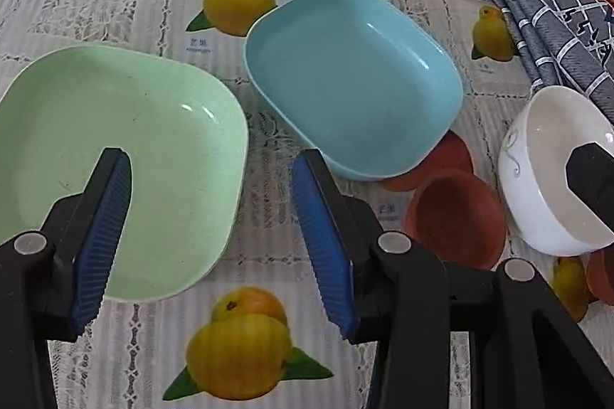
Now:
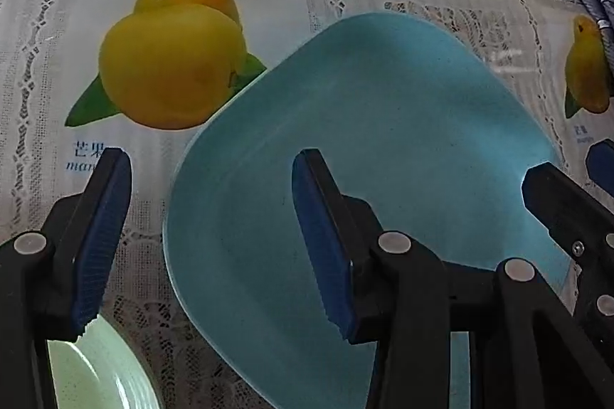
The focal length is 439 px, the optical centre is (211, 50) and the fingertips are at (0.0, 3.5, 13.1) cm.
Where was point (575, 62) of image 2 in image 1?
[481, 30]
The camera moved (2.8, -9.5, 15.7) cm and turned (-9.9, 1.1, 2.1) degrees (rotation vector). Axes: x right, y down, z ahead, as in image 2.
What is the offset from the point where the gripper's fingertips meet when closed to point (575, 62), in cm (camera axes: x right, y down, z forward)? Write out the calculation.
Match in image 1: (481, 30)
Lens distortion: too large to triangulate
Estimated depth ≈ 19.2 cm
Right of the camera ≈ 21.5 cm
Down from the camera ≈ 0.7 cm
Offset = (right, down, depth) - fingertips = (21.5, 0.7, 19.2) - (0.0, 3.5, 13.1) = (21.5, -2.8, 6.1) cm
Between the fingers? no
